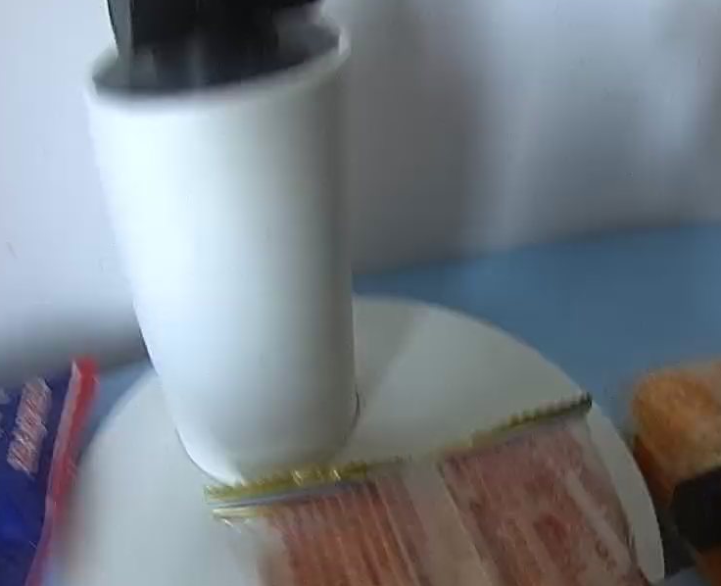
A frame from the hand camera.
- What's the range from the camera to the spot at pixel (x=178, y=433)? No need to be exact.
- About 138 mm.
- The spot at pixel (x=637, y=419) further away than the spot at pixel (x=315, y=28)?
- Yep.
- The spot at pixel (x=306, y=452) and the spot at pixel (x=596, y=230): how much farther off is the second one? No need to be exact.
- About 101 mm.
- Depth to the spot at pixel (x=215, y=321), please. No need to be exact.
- About 107 mm.
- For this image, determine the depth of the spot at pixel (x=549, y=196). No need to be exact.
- About 228 mm.
